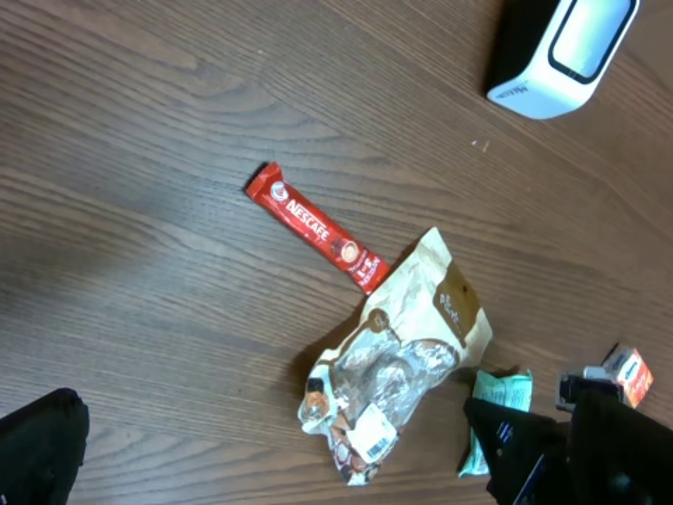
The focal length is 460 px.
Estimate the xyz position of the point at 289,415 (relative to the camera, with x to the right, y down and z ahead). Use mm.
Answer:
(-43, 147, 409)

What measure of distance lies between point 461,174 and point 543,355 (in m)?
0.259

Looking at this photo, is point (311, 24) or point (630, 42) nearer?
point (311, 24)

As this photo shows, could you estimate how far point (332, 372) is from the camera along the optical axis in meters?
0.400

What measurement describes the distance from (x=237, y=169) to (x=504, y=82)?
0.879 feet

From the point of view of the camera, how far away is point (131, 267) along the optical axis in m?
0.330

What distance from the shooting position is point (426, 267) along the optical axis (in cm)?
44.0

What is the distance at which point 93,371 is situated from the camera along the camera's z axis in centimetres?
32.7

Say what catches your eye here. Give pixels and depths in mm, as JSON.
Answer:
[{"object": "white label", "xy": [375, 442], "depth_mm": 420}]

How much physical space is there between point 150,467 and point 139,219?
198 millimetres

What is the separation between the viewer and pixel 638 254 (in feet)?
2.061

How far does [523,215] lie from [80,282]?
442 millimetres

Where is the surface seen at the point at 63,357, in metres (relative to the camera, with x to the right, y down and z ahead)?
(-0.195, 0.075, 0.317)

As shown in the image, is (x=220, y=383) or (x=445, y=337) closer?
(x=220, y=383)

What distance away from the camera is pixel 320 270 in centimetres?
40.4

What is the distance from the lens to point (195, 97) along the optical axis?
1.103 feet

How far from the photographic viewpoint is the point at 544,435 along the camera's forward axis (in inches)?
14.92

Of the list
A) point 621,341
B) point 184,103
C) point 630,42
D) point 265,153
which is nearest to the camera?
point 184,103
